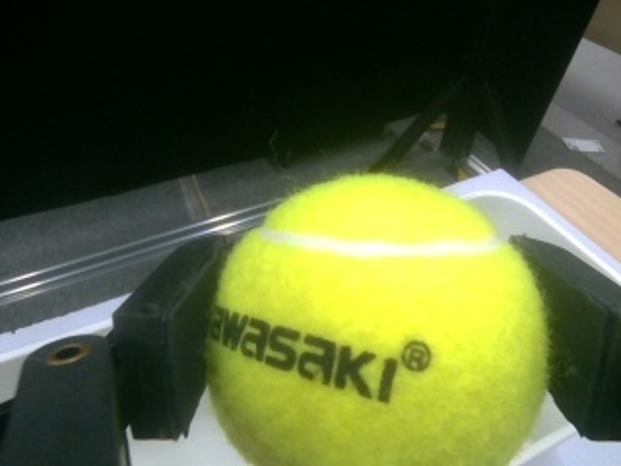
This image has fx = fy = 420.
Q: Under 60 centimeters from the camera, the point at (369, 107)? Reply YES or NO.
A: NO
Q: From the camera's point of view, which is nearer: the point at (614, 364) or the point at (457, 30)?
A: The point at (614, 364) sits closer.
Q: How far away from the viewer does the point at (447, 274) sit? Measure in cm.
A: 6.9 centimeters from the camera.
Q: How far into the scene is the point at (484, 197), counting from the camera? Measure in cm.
A: The depth is 19.4 centimeters.
Q: Based on this photo, what's the distance between the point at (457, 30) and the point at (614, 364)? Measure in cm.
A: They're about 131.2 centimeters apart.
Q: Depth reading at the point at (45, 447)? Measure in cm.
A: It's roughly 4.8 centimeters from the lens.
Q: For the log: distance between the point at (447, 274) and the point at (72, 356)? Measure in cm.
A: About 6.0 centimeters, straight-line.
Q: Estimate how far from the lens the point at (72, 356) is. Measure in cm.
A: 6.5 centimeters or so.
